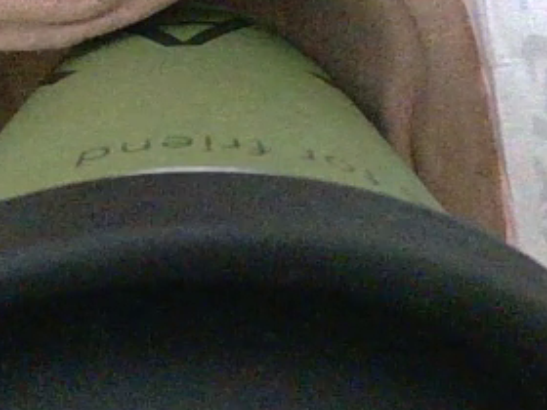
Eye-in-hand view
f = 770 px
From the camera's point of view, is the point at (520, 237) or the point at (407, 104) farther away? the point at (520, 237)
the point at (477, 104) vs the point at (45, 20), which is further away the point at (477, 104)
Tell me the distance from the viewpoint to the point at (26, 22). about 116 mm
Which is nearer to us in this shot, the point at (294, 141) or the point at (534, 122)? the point at (294, 141)
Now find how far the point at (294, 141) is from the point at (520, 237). about 121 mm
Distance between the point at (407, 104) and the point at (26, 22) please about 66 mm
